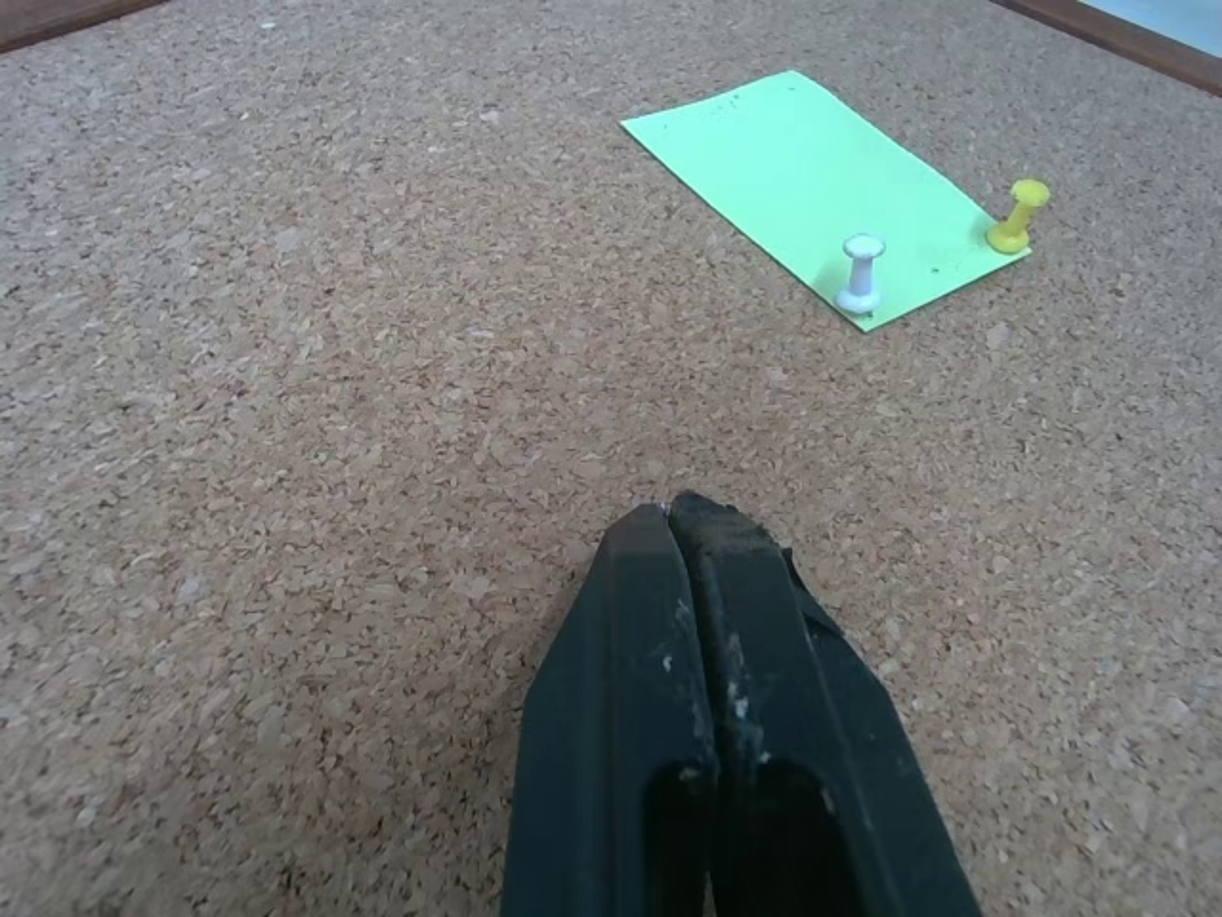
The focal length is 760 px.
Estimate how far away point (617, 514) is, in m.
0.11
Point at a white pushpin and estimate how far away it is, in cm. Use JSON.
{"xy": [860, 272], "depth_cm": 13.0}
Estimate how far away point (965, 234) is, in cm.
15.5
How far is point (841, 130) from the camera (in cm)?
17.1
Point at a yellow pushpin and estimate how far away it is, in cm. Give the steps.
Position in the image: (1020, 214)
Opposite edges: (1001, 252), (1036, 181)
Size in the image = sqrt((1036 - 1001)^2 + (252 - 181)^2) = 79 px
Real size: about 1.5 cm
Depth = focal length * real size / size in the image = 760 * 1.5 / 79 = 14.4 cm
